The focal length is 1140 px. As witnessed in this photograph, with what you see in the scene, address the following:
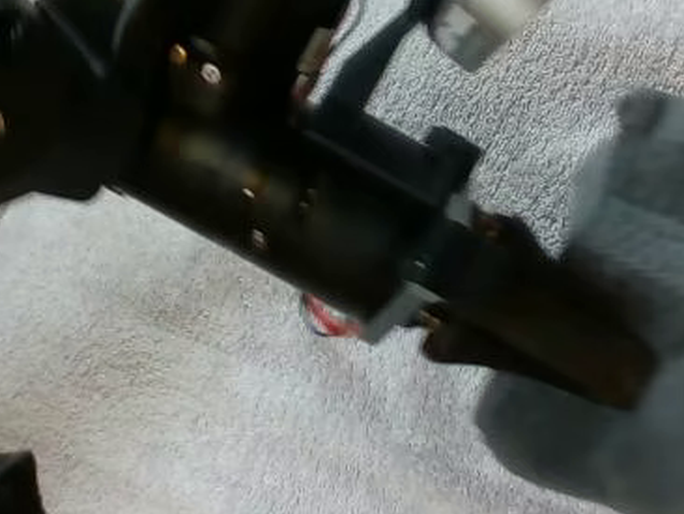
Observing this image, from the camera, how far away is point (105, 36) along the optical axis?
0.981 feet

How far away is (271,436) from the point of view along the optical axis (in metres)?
0.498

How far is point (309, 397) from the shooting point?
0.494 metres

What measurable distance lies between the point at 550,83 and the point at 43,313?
0.992ft

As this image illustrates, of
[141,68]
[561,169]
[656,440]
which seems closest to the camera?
[141,68]

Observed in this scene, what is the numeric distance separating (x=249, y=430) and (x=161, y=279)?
0.107 m

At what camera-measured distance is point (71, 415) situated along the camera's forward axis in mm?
577

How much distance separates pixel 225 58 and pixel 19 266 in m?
0.381

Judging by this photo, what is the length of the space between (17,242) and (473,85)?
0.293 m

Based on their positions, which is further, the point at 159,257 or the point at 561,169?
the point at 159,257

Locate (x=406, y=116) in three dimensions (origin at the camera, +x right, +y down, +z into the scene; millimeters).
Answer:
(30, -64, 520)

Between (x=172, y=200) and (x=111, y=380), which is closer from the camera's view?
(x=172, y=200)

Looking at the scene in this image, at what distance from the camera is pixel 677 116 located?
0.428m

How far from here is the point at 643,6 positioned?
0.467 metres

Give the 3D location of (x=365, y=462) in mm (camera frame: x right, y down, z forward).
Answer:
(10, 84, 465)

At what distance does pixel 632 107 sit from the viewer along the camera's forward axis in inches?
17.48

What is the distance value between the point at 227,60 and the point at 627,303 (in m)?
0.171

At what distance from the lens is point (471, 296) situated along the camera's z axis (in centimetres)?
31.9

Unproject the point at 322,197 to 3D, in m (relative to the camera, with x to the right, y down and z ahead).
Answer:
(-0.006, -0.017, 0.322)

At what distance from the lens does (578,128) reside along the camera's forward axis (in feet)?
1.523

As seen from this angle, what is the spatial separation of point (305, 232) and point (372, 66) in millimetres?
61

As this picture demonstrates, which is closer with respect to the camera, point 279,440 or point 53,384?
point 279,440

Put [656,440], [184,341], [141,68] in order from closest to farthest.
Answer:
[141,68]
[656,440]
[184,341]
